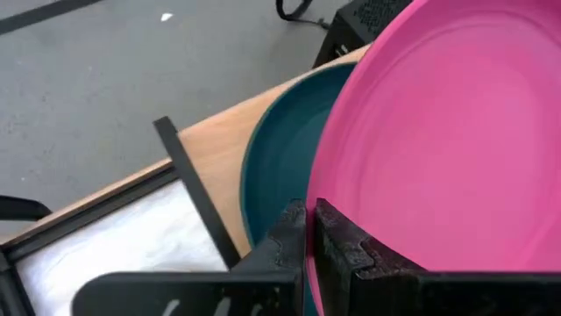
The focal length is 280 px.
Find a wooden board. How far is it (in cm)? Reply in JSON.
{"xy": [215, 140], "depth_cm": 21.8}
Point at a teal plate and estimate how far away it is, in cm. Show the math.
Location: (285, 137)
Edge pixels: (250, 241), (312, 73)
Span in pixels = √((312 − 250)² + (241 − 73)²) = 179 px
True span ≈ 11.8 cm
Distance = focal length × true span ÷ span in pixels = 280 × 11.8 ÷ 179 = 18.5 cm
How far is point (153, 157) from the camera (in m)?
1.096
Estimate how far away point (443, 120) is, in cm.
12.7
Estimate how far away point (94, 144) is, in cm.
108.1
